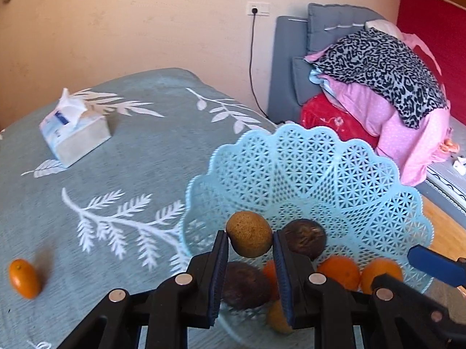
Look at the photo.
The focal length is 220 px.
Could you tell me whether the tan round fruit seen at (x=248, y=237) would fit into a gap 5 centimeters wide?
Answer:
Yes
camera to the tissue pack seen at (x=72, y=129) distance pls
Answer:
22.9 centimeters
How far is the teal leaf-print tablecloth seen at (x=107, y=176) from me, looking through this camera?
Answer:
23.8 centimeters
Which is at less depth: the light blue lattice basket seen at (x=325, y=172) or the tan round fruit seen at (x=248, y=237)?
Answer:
The tan round fruit
